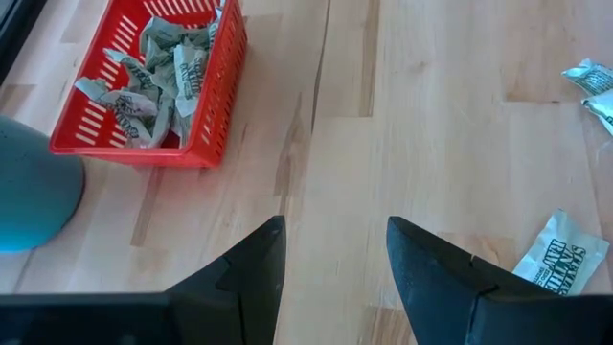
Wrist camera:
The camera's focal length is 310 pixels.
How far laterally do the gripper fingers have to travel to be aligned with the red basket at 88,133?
Left by 17.6 centimeters.
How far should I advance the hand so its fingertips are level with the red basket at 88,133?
Around 13.0 centimeters.
